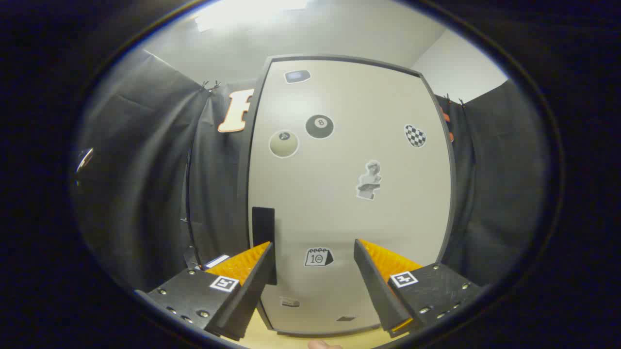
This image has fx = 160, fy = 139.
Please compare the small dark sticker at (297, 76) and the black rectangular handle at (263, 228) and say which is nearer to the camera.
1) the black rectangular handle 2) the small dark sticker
1
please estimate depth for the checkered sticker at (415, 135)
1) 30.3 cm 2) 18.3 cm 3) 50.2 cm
2
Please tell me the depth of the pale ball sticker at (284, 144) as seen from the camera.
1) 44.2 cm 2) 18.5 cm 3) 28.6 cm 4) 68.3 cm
2
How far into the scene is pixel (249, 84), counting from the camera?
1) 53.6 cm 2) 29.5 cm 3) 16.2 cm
1
